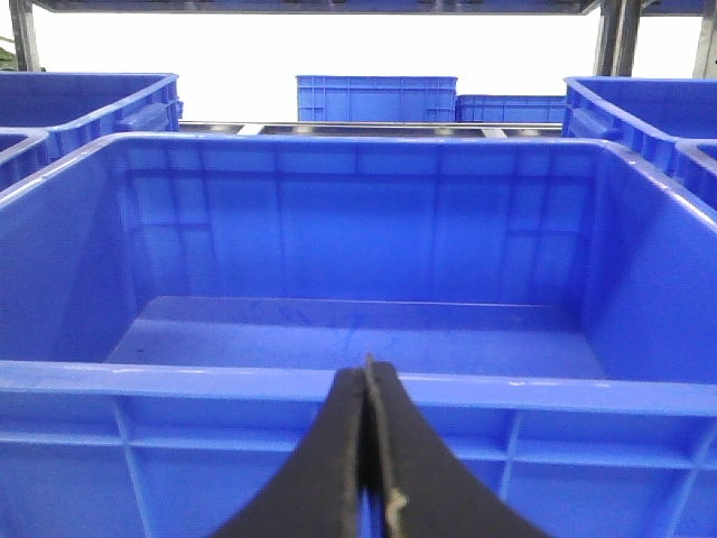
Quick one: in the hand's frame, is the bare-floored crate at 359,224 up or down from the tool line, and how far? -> 77 mm down
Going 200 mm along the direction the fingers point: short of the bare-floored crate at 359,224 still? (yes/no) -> Yes
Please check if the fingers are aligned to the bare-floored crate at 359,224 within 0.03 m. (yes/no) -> No
